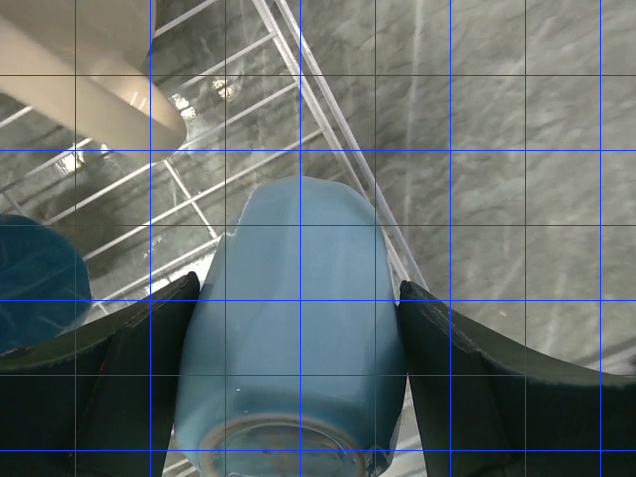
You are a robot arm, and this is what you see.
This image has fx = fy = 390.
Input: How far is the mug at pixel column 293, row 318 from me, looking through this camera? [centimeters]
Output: about 10.8 cm
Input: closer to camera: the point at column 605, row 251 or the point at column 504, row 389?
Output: the point at column 504, row 389
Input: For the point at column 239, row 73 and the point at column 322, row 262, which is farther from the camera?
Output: the point at column 239, row 73
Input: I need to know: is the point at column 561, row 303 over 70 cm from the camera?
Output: no
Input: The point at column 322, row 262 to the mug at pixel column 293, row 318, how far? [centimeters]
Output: about 2.5 cm
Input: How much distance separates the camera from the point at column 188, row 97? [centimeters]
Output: about 23.8 cm
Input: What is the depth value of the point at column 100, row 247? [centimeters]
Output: about 26.7 cm
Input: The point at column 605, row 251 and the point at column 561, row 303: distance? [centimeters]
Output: about 5.1 cm
